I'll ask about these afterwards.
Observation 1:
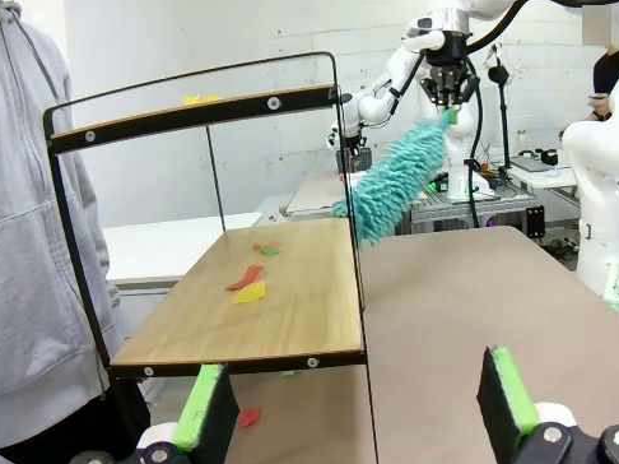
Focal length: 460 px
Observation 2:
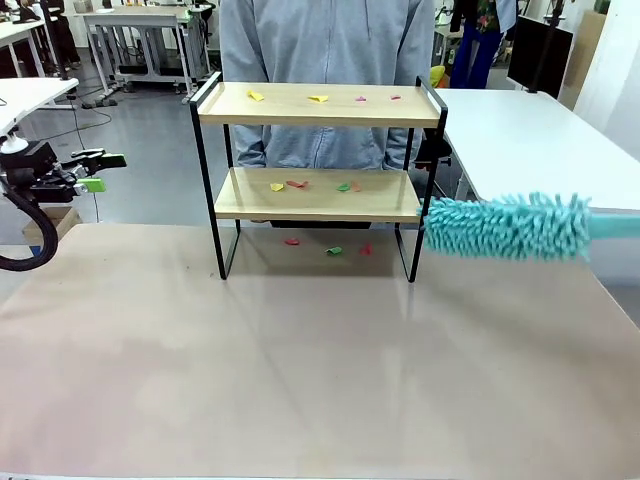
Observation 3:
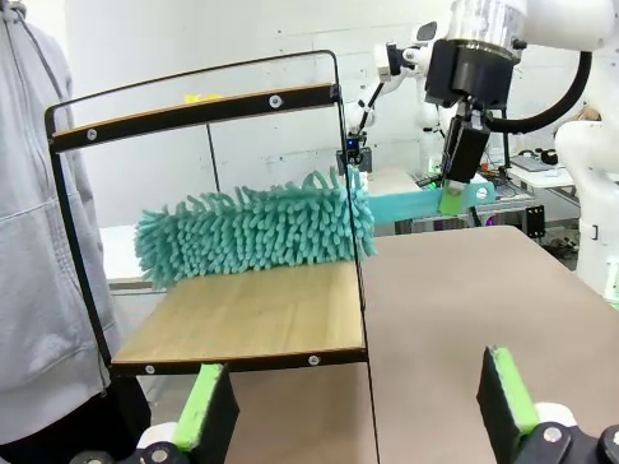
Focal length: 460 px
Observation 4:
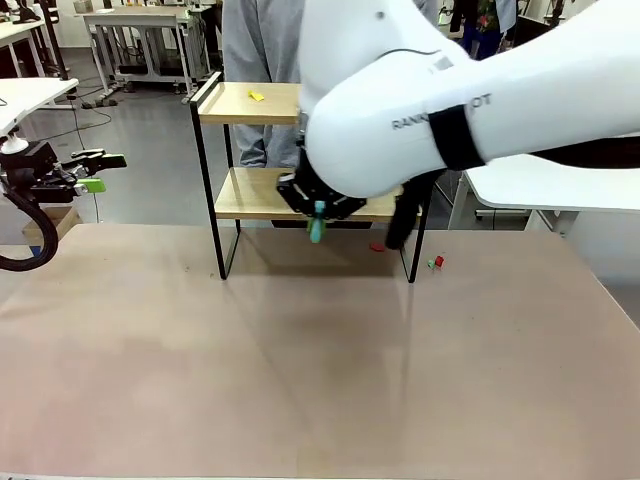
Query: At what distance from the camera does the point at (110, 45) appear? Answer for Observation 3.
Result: 213.0 cm
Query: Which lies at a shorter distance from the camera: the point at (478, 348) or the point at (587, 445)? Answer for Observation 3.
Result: the point at (587, 445)
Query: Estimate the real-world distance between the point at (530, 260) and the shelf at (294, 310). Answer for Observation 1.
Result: 62.9 cm
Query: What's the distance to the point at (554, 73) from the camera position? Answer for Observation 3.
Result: 327.7 cm
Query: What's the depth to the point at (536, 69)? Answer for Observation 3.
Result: 328.3 cm
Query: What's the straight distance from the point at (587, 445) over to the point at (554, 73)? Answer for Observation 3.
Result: 397.6 cm
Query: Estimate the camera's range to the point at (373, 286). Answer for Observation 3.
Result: 82.7 cm
